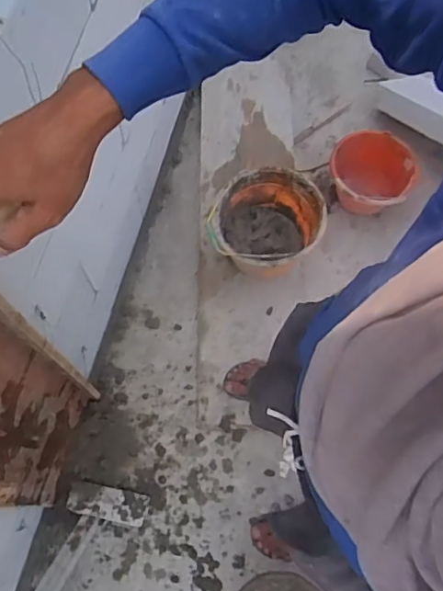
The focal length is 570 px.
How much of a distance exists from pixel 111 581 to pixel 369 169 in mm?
1316

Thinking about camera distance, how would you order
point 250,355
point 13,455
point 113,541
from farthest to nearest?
point 250,355, point 113,541, point 13,455

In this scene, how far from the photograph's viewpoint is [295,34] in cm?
44.9

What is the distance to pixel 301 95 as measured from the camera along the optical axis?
1960 millimetres

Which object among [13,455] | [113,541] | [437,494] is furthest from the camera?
[113,541]

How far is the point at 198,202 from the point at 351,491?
1.431m

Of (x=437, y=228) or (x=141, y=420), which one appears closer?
(x=437, y=228)

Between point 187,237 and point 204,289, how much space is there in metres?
0.180

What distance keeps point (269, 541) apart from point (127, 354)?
0.607m

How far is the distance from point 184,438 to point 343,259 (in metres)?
0.682

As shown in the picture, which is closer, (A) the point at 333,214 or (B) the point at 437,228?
(B) the point at 437,228

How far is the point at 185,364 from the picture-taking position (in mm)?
1595

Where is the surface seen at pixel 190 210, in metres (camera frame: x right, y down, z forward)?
(-0.100, -0.266, 1.771)

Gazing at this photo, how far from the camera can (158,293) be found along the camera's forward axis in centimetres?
168.3

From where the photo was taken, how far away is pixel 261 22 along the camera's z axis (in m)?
0.417

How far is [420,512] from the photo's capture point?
0.340 m

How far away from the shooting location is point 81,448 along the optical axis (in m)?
1.487

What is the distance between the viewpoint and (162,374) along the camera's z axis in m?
1.590

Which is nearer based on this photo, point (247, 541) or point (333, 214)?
point (247, 541)

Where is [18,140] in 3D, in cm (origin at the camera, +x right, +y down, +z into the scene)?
(-15.1, -11.5, 40.8)

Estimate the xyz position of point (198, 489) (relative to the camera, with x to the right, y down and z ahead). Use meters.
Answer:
(-0.062, 0.498, 1.486)

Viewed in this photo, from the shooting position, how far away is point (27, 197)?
1.367 feet

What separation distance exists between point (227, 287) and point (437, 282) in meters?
1.384
